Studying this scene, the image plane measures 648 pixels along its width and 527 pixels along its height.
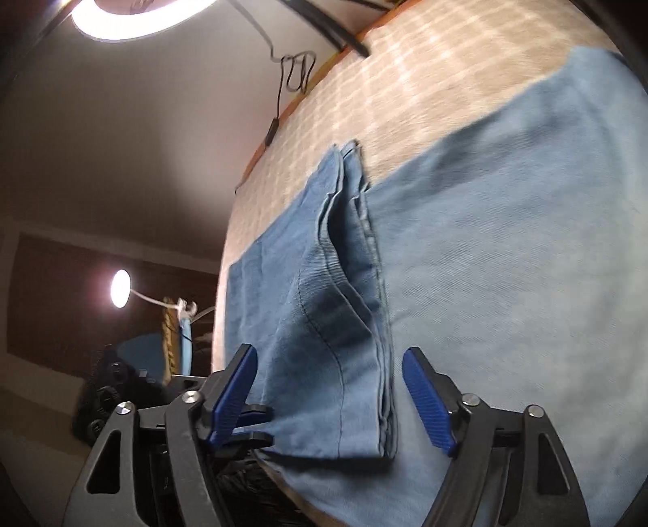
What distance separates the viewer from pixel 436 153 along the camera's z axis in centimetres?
11.3

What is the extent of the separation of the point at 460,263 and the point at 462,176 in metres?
0.045

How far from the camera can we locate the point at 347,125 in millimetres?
208

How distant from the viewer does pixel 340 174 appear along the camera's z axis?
178 millimetres

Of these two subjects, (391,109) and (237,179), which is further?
(237,179)

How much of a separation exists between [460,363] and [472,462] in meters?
0.052

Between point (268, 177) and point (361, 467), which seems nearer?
point (361, 467)

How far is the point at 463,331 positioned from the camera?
0.093 meters

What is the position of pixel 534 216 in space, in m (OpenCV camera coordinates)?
(0.085, -0.025, 0.073)

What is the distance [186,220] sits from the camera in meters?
0.906

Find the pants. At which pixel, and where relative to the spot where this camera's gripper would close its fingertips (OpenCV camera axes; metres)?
[344,324], offset (0.009, -0.011, 0.004)

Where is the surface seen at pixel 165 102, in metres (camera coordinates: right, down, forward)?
(-0.373, -0.405, 0.378)

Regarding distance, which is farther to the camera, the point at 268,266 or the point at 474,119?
the point at 268,266

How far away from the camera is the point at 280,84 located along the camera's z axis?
0.384 meters

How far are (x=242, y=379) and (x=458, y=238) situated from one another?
115mm

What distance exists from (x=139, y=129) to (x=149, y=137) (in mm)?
40

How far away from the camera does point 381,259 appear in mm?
142

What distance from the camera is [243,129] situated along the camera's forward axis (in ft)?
1.652
